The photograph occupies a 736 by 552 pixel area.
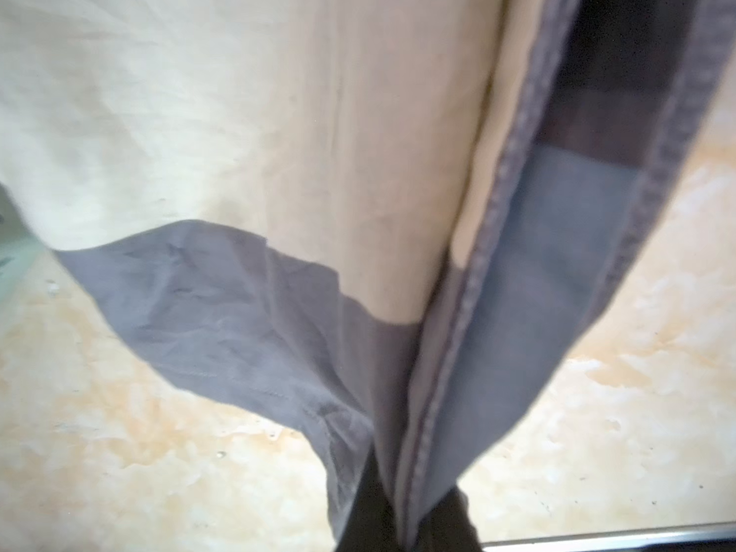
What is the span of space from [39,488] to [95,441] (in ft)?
0.34

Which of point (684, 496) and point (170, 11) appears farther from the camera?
point (684, 496)

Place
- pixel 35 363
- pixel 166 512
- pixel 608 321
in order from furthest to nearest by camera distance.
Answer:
pixel 166 512 > pixel 35 363 > pixel 608 321

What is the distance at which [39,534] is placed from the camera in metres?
0.35

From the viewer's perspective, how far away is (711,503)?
0.18 m

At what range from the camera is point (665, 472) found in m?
0.17

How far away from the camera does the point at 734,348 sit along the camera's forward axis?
136 mm

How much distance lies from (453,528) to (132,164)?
0.18 m

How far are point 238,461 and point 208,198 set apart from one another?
176 mm

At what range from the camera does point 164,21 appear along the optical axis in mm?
131

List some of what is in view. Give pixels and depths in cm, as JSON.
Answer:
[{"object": "cloth", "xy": [232, 129], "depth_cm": 14.4}]

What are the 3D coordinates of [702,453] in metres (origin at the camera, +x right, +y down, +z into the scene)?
(0.173, 0.086, 0.157)

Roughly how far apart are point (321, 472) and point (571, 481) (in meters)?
0.15

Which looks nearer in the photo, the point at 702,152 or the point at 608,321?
the point at 702,152

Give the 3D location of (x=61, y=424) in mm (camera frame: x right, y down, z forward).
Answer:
(-230, 104, 277)

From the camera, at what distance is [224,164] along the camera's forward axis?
0.501 feet

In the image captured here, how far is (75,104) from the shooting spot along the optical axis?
0.15m

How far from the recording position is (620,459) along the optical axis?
17.0cm
